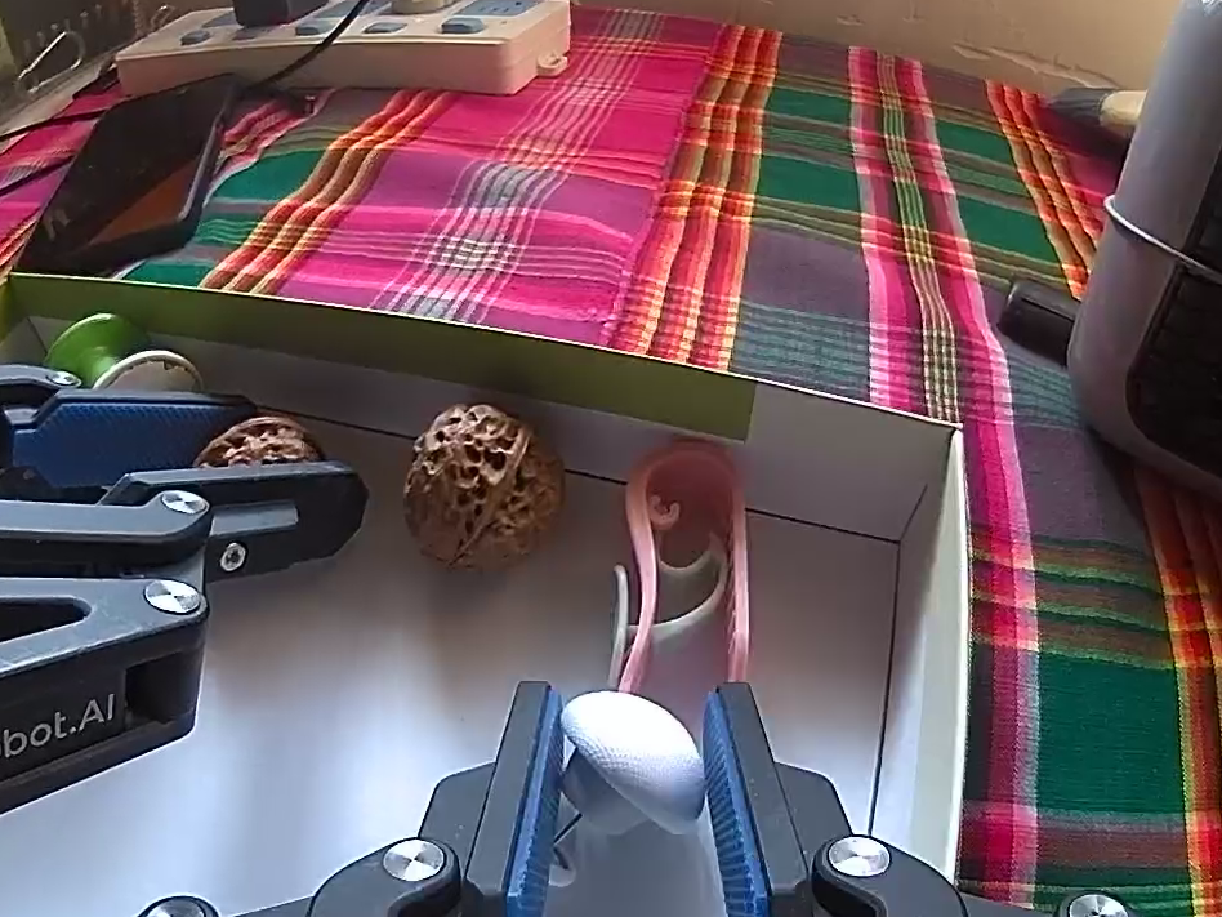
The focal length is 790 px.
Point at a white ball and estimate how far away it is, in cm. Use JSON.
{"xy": [641, 751], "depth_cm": 10.7}
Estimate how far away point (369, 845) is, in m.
0.118
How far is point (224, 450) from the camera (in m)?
0.145
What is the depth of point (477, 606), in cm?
14.7
